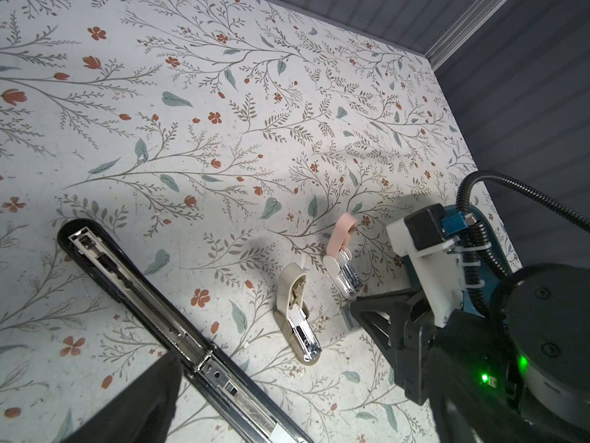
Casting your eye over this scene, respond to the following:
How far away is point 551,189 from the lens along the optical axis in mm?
523

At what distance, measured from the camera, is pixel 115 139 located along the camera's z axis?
9.97 inches

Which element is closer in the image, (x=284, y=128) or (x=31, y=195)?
(x=31, y=195)

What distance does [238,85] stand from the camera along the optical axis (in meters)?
0.34

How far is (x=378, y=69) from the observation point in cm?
52.6

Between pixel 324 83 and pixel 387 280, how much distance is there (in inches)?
12.65

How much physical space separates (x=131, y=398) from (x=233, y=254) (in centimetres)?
19.7

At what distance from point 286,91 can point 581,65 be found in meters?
0.59

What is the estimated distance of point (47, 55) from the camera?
251 mm

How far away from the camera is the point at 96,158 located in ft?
0.79

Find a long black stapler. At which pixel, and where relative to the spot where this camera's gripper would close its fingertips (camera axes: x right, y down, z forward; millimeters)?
(139,284), offset (-125, -5, 107)

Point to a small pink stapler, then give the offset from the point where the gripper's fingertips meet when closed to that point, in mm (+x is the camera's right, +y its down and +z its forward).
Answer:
[343,264], offset (57, -2, 207)

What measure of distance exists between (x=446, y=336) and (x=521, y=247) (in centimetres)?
56.6

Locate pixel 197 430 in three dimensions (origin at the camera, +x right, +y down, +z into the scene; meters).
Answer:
(-0.081, 0.161, 0.208)

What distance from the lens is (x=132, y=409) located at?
0.07 meters

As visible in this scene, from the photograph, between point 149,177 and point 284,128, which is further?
point 284,128

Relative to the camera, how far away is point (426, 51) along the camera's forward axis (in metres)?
0.68

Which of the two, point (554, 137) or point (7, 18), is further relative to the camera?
point (554, 137)

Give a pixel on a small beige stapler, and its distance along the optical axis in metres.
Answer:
(295, 318), 0.251 metres

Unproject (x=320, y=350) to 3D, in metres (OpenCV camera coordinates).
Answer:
(0.027, 0.124, 0.255)
